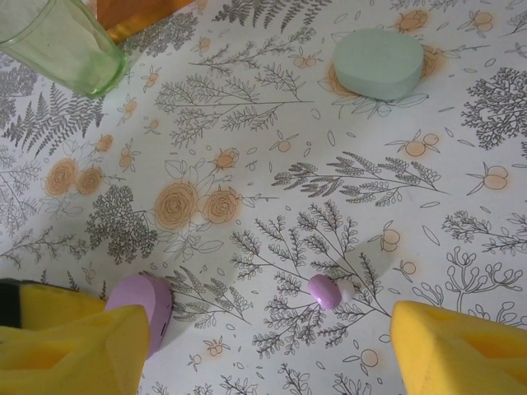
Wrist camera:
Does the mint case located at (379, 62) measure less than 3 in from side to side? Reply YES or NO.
YES
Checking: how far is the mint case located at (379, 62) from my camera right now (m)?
0.208
